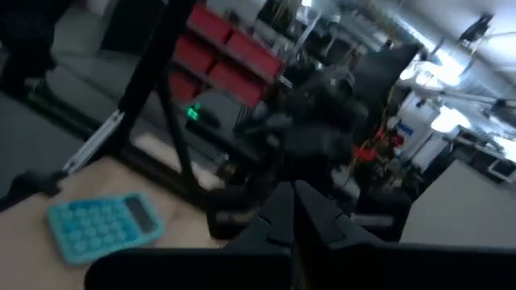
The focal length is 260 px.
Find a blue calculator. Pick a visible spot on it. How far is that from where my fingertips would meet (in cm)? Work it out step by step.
Where the fingertips would meet: at (286, 191), depth ≈ 10.9 cm
Blue calculator: at (102, 225), depth ≈ 40.0 cm
Forward = object depth − fingertip depth = 40.0 − 10.9 = 29.1 cm
Right of the fingertips ≈ -25.4 cm
Down from the fingertips ≈ 10.3 cm
Total distance = √(forward² + right² + down²) = √(29.1² + (-25.4)² + 10.3²) = 40.0 cm
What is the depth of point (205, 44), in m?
2.442
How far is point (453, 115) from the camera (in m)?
4.438
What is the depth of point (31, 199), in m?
0.396
